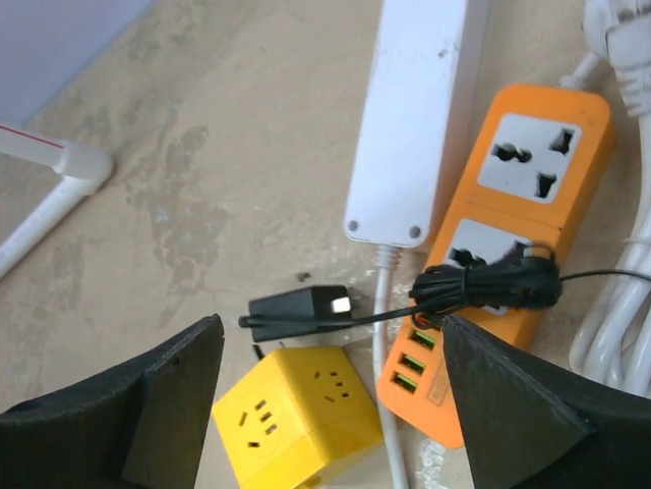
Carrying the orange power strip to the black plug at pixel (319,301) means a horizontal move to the left in the frame.
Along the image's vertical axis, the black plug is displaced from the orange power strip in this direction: down.
